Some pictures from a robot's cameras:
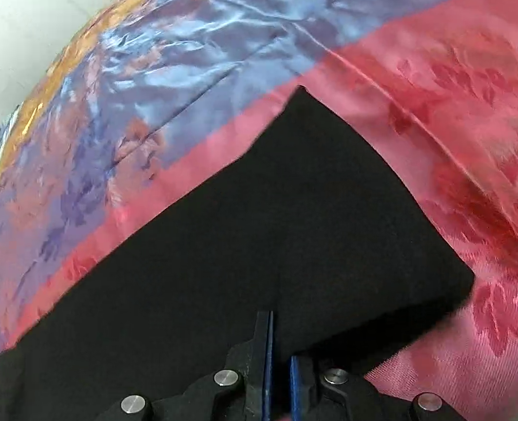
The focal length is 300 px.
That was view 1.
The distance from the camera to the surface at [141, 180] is 10.4 inches.
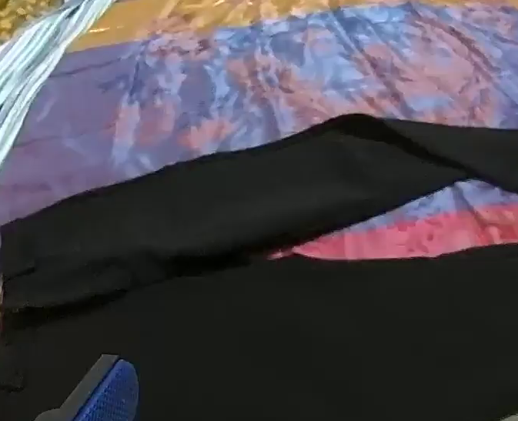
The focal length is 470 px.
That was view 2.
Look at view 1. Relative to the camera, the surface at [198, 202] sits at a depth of 7.0 inches.
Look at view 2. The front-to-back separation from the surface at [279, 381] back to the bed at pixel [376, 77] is 14.8 inches.
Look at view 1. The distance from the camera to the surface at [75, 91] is 20.8 inches.
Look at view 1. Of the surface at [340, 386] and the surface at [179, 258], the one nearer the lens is the surface at [340, 386].
